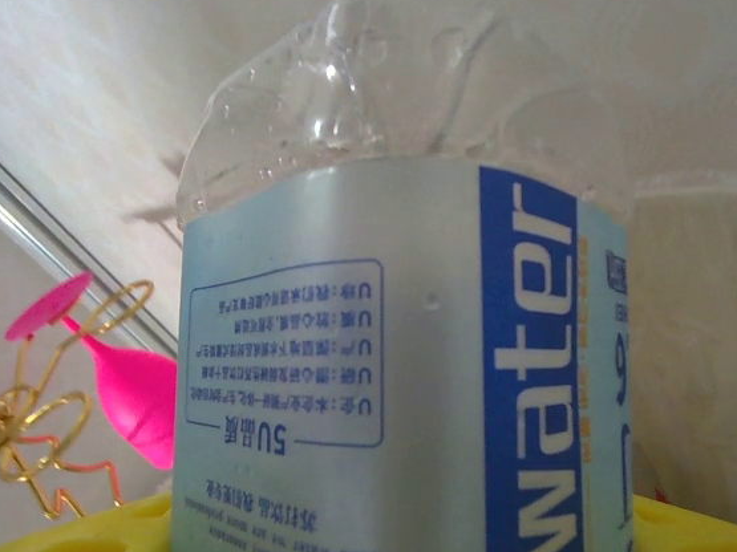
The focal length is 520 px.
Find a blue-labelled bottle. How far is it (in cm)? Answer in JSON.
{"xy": [404, 427], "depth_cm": 5.1}
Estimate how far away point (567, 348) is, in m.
0.060
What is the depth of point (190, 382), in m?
0.069
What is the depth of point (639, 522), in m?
0.076
